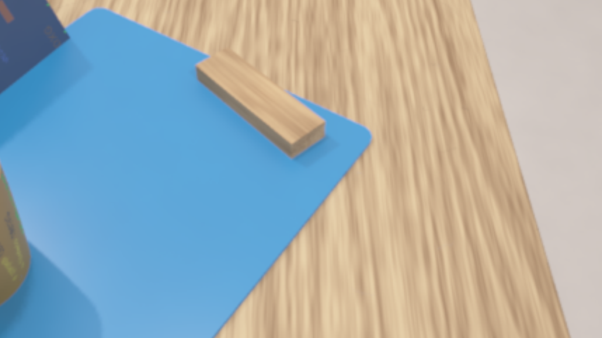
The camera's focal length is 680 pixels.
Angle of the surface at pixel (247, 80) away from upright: 90°
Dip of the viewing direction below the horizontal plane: 50°
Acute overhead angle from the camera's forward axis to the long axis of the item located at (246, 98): 43°
